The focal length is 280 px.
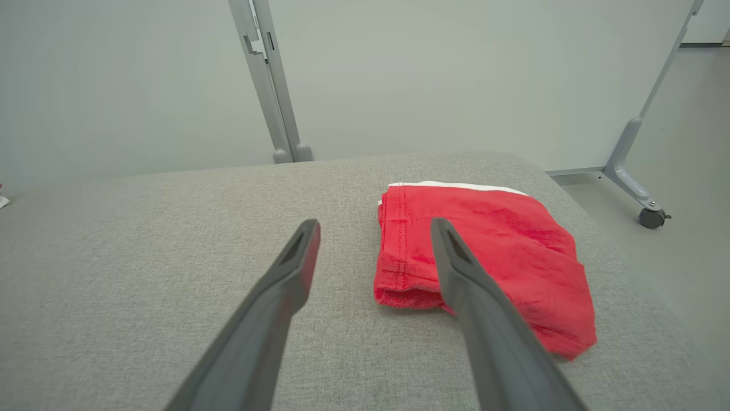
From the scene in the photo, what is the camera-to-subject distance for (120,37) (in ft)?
1.798

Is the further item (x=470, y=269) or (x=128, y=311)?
(x=128, y=311)

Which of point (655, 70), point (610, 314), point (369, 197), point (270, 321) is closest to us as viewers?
point (270, 321)

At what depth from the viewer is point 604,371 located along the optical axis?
0.181m

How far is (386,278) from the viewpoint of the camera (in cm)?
19.5

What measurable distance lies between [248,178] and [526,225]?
34.3 centimetres

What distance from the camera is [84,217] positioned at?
33.7cm

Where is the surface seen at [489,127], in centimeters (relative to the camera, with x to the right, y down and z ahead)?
(33.2, -20.3, 73.5)

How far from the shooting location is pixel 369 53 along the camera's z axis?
0.608 metres

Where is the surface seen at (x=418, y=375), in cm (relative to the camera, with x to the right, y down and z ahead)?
(3.7, 11.2, 18.3)

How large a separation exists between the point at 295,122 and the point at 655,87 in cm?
92.8

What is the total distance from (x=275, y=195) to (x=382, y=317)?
204 mm

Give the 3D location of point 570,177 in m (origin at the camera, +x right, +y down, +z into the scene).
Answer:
(0.687, -0.089, 0.912)

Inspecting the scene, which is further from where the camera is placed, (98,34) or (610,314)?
(98,34)

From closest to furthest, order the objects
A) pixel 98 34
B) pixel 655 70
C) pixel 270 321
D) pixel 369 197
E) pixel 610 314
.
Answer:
pixel 270 321, pixel 610 314, pixel 369 197, pixel 98 34, pixel 655 70

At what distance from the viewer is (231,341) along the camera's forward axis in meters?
0.063

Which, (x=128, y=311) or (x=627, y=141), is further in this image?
(x=627, y=141)

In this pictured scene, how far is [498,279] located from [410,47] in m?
0.576

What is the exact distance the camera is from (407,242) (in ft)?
0.731

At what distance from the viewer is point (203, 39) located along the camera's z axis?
56.2cm

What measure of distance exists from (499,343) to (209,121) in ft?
2.494

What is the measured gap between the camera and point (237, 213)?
31.9 cm

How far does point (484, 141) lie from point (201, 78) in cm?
71.1
